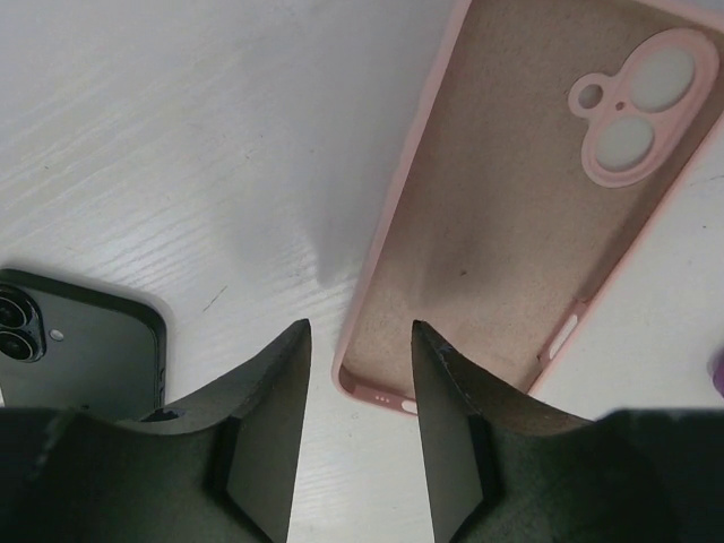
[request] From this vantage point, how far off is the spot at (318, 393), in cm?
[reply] 19.4
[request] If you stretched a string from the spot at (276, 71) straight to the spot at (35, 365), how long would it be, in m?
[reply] 0.167
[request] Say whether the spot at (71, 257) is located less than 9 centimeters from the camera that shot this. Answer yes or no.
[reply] No
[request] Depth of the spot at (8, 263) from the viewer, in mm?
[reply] 174
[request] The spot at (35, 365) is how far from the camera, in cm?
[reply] 19.2
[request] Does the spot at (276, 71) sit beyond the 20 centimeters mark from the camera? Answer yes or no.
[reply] No
